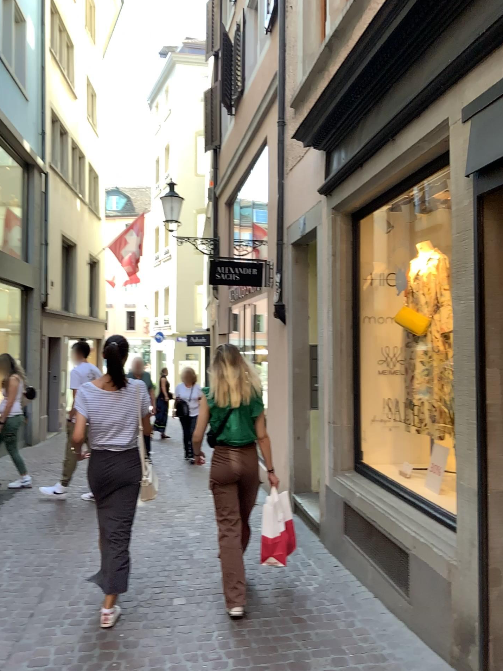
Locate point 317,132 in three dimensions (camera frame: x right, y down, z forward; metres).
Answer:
(0.48, -1.49, 4.14)

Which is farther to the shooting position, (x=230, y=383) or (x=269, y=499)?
(x=269, y=499)

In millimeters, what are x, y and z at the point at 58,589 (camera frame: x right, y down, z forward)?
(-1282, 1690, 3752)

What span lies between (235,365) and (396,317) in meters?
1.36

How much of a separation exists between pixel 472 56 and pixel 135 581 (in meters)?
3.63

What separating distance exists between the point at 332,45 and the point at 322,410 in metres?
2.63

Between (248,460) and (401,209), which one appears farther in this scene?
(401,209)

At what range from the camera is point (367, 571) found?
11.8ft

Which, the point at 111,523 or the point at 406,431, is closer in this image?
the point at 111,523

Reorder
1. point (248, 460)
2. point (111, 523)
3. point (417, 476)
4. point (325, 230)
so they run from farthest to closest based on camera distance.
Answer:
point (325, 230)
point (417, 476)
point (248, 460)
point (111, 523)

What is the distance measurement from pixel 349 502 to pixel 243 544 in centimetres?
78

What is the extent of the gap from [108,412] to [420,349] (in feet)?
6.95

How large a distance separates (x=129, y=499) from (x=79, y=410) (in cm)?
61

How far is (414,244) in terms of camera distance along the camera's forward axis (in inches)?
163

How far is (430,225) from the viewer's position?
4004 mm

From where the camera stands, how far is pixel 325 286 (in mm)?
4478

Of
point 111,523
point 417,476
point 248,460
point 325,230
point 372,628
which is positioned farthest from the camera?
point 325,230

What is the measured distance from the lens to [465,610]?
8.17 feet

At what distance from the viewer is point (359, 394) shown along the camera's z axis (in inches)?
180

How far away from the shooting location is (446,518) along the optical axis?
9.93 feet

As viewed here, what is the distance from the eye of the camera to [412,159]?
3.11 m

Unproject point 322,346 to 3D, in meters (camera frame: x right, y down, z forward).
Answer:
(0.57, 0.09, 4.51)

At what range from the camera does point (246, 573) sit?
158 inches
